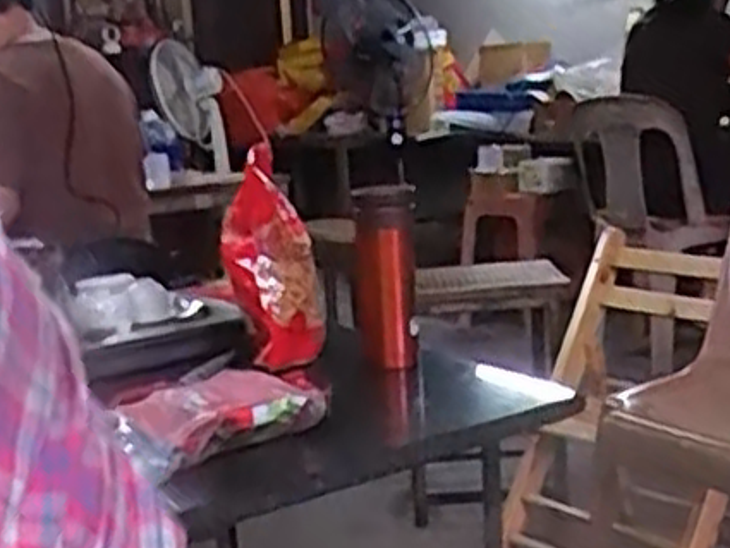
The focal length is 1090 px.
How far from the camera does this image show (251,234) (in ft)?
3.907

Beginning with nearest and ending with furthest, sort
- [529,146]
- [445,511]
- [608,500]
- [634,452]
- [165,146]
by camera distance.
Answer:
[634,452] < [608,500] < [445,511] < [165,146] < [529,146]

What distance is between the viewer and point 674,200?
2.474 meters

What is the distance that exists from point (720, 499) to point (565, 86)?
1.491 meters

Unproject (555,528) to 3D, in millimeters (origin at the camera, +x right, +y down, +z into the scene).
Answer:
(303, 405, 1723)

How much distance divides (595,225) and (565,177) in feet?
0.526

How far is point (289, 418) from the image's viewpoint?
38.39 inches

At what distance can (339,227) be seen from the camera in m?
2.594

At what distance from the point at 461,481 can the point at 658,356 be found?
970 mm

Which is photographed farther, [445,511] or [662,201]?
[662,201]

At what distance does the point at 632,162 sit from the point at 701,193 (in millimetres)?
170

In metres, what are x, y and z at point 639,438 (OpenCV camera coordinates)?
(0.333, 0.200, 1.310)

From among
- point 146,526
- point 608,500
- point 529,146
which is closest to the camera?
point 146,526

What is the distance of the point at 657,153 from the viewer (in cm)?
242.2

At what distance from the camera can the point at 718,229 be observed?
2464 millimetres

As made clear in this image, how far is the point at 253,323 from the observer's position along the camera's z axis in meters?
1.273

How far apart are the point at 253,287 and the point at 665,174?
1.487m

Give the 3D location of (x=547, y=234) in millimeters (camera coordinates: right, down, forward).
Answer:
(471, -102, 2807)

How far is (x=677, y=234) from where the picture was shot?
253.7 cm

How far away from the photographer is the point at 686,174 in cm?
243.5

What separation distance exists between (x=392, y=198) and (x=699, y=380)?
0.519 m

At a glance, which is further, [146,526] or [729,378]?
[729,378]

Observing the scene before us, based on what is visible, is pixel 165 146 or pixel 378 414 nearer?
pixel 378 414
